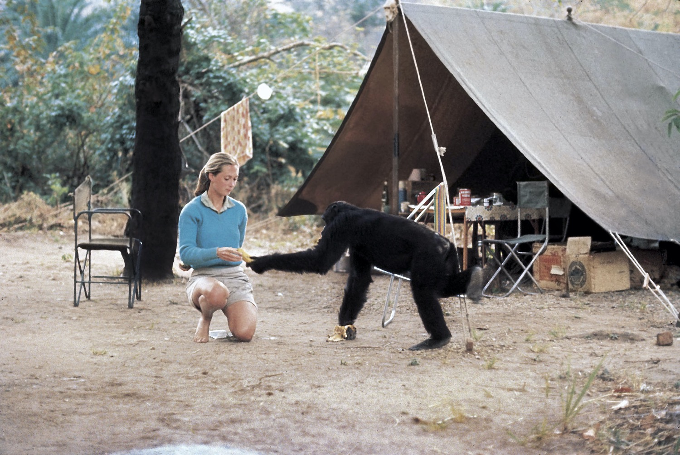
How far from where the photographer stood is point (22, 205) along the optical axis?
473 inches

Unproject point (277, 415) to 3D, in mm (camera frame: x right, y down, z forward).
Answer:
(-263, 790, 3189)

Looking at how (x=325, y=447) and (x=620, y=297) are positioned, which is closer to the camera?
(x=325, y=447)

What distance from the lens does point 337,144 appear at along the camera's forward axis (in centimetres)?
819

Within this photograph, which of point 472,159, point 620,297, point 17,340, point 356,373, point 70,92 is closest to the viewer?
point 356,373

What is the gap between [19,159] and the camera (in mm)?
14102

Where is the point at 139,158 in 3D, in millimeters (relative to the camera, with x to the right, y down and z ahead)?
(-1875, -645, 7133)

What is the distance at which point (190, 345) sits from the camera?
4.63m

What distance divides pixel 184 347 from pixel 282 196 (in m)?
9.90

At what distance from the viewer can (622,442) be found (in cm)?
282

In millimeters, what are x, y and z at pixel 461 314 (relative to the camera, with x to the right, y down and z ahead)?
(871, 628, 5469)

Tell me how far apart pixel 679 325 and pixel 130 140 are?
1023cm

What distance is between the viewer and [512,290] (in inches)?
268

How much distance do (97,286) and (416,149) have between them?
364 cm

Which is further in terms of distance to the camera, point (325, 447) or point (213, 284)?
point (213, 284)

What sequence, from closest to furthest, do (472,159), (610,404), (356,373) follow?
(610,404), (356,373), (472,159)

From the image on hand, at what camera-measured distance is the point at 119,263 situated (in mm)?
8852

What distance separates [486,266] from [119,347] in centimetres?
371

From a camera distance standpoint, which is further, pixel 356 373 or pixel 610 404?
pixel 356 373

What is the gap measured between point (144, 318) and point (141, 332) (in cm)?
56

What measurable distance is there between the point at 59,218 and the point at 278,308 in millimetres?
6589

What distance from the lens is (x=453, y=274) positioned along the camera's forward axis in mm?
4539

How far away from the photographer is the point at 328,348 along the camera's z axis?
4.57m
